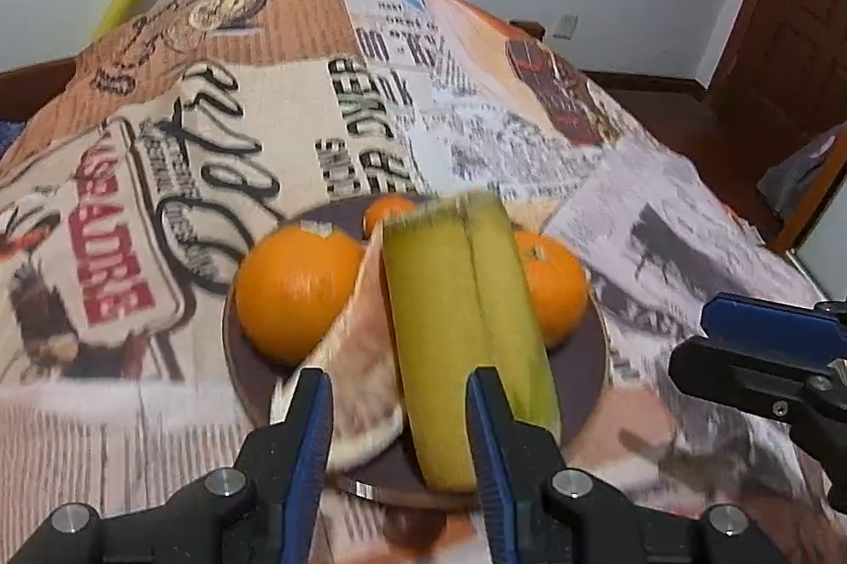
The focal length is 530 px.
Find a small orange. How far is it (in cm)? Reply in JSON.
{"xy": [295, 280], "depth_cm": 21.5}
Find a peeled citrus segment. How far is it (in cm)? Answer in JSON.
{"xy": [352, 353], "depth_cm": 20.3}
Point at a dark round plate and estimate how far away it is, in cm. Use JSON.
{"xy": [390, 480], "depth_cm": 19.5}
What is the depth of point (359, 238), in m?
0.297
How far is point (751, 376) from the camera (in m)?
0.122
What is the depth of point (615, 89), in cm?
196.5
